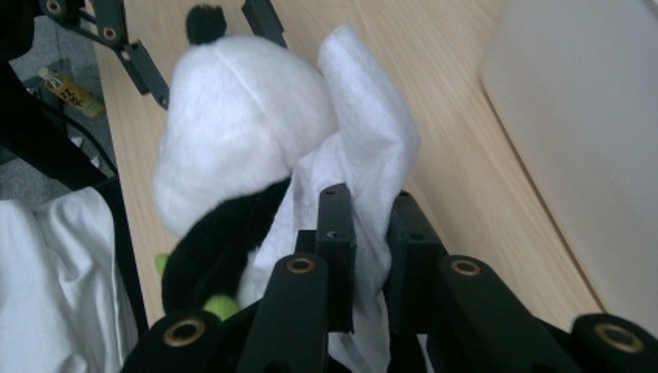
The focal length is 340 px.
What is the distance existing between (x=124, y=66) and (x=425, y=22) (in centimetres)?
26.0

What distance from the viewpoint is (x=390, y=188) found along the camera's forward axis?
0.296 ft

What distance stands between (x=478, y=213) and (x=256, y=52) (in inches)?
7.51

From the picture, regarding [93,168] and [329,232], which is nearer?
[329,232]

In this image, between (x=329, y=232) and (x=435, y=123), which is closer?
(x=329, y=232)

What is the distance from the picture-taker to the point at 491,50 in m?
0.248

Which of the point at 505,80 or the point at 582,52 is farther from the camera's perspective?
the point at 505,80

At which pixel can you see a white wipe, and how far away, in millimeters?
(365, 156), 96 millimeters

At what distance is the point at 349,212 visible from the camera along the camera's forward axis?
86 mm

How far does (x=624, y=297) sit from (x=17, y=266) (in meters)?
0.457

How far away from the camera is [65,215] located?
355 mm

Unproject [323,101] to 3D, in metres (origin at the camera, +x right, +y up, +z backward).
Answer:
(-0.002, 0.039, -0.156)

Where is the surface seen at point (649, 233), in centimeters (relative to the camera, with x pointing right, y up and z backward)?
(15.5, -2.3, -16.2)

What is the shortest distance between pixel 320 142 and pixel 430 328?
9.4 cm

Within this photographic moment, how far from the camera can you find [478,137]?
0.269m

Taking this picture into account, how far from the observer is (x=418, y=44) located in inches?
12.07

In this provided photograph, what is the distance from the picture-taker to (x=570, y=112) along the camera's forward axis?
0.609 feet

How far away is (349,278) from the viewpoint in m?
0.076
